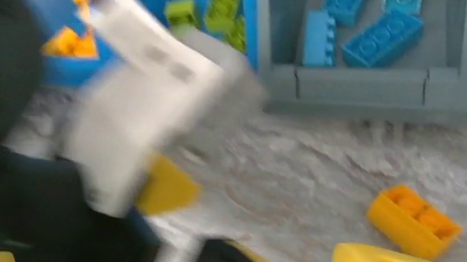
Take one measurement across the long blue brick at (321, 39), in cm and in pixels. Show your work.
Real size ≈ 2.8 cm
Edges: (305, 38), (335, 40)
Size in the image = √((335 - 305)² + (40 - 38)²) = 30 px
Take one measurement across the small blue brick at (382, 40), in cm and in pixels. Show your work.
Real size ≈ 3.7 cm
Edges: (371, 25), (396, 59)
Size in the image = √((396 - 371)² + (59 - 25)²) = 42 px
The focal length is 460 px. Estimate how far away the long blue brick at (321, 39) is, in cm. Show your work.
Distance from the camera = focal length · real size / size in the image = 460 · 2.8 / 30 = 42.9 cm
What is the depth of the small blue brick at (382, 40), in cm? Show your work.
Distance from the camera = focal length · real size / size in the image = 460 · 3.7 / 42 = 40.5 cm
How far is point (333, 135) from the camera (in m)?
0.39
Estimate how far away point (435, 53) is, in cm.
39.0
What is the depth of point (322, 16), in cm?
41.8
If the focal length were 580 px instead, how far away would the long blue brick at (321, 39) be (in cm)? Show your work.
Distance from the camera = focal length · real size / size in the image = 580 · 2.8 / 30 = 54.1 cm
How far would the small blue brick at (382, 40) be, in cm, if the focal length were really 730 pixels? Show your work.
Distance from the camera = focal length · real size / size in the image = 730 · 3.7 / 42 = 64.3 cm
